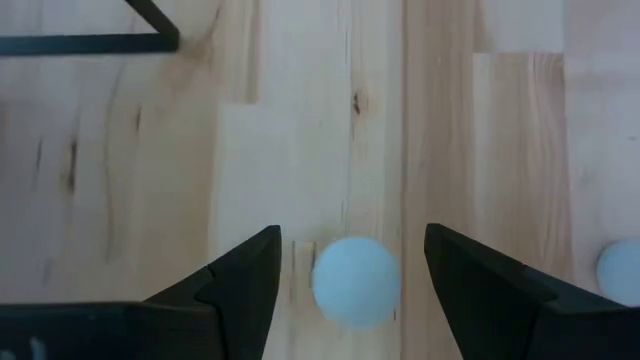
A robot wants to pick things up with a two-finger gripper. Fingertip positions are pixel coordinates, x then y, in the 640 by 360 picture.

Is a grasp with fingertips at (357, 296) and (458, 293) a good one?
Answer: No

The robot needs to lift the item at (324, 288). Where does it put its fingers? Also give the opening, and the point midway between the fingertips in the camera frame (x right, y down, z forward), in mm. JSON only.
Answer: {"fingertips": [[295, 272], [418, 266]], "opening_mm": 47, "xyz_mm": [13, 33, 126]}

